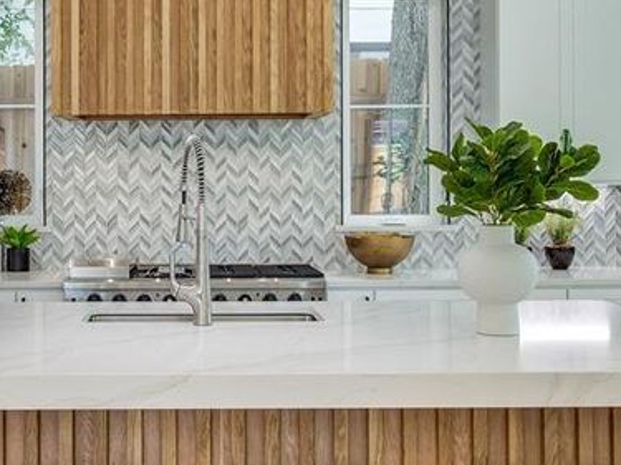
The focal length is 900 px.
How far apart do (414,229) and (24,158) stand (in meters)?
2.04

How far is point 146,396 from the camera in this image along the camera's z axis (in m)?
1.75

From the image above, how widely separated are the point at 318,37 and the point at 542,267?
5.37ft

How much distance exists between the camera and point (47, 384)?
172cm

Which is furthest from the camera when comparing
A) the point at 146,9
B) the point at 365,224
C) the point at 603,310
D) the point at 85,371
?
the point at 365,224

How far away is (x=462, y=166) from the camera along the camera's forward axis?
85.7 inches

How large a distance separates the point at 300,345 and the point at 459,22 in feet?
10.0

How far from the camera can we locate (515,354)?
78.9 inches

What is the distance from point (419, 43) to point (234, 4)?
115 centimetres

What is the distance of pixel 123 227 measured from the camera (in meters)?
4.49

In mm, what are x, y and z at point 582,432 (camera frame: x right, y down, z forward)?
(621, 463, 2232)

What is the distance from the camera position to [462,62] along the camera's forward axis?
473cm

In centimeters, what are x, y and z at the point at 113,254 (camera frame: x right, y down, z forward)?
(-100, 11, 447)

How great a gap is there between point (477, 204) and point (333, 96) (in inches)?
83.9

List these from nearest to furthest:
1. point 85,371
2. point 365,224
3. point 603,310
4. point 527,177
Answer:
point 85,371 → point 527,177 → point 603,310 → point 365,224

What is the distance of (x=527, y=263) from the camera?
2197mm

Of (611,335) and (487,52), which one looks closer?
(611,335)

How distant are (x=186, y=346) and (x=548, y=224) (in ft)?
9.81

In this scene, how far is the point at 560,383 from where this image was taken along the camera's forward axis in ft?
6.06

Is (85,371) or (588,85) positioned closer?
(85,371)

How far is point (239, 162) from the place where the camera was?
458 centimetres

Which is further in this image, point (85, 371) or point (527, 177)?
point (527, 177)

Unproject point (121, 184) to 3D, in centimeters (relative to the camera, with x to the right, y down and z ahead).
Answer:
(-96, -24, 449)
